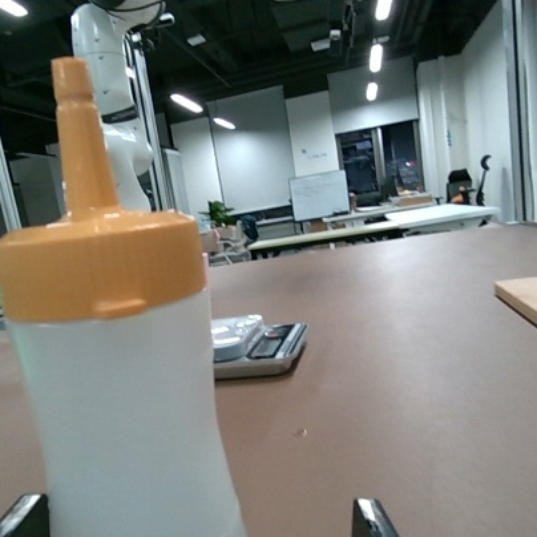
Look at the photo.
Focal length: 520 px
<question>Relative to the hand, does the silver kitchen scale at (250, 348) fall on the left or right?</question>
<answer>right</answer>
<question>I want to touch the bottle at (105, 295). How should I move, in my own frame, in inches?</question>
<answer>0.7 left / 2.8 up / 1.8 back</answer>
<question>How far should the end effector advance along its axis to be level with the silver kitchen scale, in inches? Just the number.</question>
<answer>14.7</answer>
